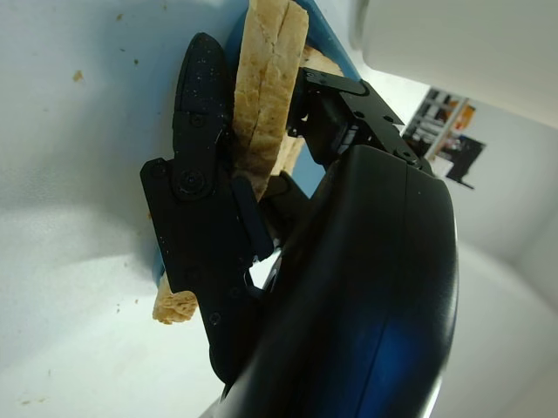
1. How far into the scene is the spot at (199, 239), counting from the camera?
A. 10.5 cm B. 7.3 cm C. 5.1 cm
B
2. How far from the camera would you say the spot at (228, 320) is?
A. 6.9 cm B. 4.5 cm C. 16.1 cm D. 10.5 cm
A
3. Less than 15 cm from the camera: is that where the spot at (212, 214) is?
A. No B. Yes
B
4. I'd like the distance from the camera to the spot at (213, 311).
A. 6.9 cm B. 14.4 cm
A
5. Camera distance of the spot at (239, 300)?
A. 3.5 cm B. 4.9 cm C. 7.0 cm
C
